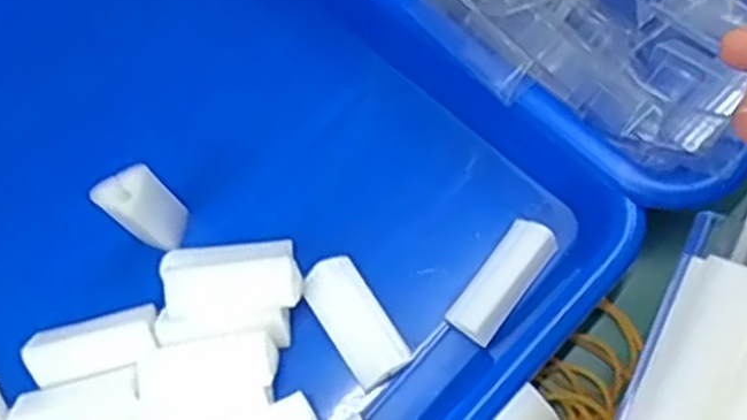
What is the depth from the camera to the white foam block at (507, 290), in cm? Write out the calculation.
Edge pixels: (545, 225), (464, 335)
True size across the line of sight ~ 4.8 cm
Size in pixels = sqrt((545 - 464)**2 + (335 - 225)**2) = 137 px
Focal length ~ 880 px
Depth = focal length * true size / size in pixels = 880 * 4.8 / 137 = 30.8 cm
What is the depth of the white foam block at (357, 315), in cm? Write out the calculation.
Edge pixels: (316, 262), (390, 376)
True size across the line of sight ~ 4.8 cm
Size in pixels = sqrt((390 - 316)**2 + (376 - 262)**2) = 136 px
Depth = focal length * true size / size in pixels = 880 * 4.8 / 136 = 31.1 cm
